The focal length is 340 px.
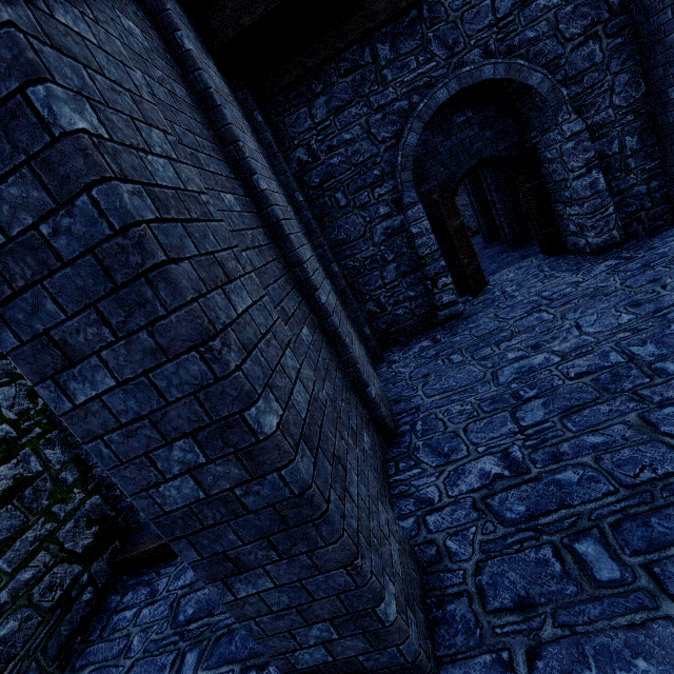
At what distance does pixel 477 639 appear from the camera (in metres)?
2.43

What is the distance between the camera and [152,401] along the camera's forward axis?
1.65 meters

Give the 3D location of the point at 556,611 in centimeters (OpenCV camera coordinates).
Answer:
(154, 193, 237)

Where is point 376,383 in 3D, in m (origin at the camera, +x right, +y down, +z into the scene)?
(0.61, 0.73, 5.23)

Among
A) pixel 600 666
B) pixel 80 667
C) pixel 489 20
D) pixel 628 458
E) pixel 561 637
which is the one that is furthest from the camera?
pixel 489 20

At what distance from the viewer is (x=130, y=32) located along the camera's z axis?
272 cm

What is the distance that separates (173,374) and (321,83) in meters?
6.93

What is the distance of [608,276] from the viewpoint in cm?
614

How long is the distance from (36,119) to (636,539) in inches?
168

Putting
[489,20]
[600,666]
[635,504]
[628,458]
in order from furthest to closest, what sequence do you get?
[489,20] → [628,458] → [635,504] → [600,666]

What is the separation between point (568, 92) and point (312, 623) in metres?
8.72

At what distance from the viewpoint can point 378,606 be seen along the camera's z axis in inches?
80.0

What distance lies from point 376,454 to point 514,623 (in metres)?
2.03

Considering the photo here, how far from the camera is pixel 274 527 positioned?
187cm

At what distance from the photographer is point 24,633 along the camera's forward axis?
12.8 ft

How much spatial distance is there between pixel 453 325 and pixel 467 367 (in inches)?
76.1

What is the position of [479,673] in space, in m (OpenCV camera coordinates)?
(0.96, 2.27, 2.27)

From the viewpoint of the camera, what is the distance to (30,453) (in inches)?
184

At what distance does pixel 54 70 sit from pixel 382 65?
6.63 meters

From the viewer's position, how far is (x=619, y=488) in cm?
288

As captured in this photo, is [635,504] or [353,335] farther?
[353,335]

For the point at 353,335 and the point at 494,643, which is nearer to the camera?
the point at 494,643
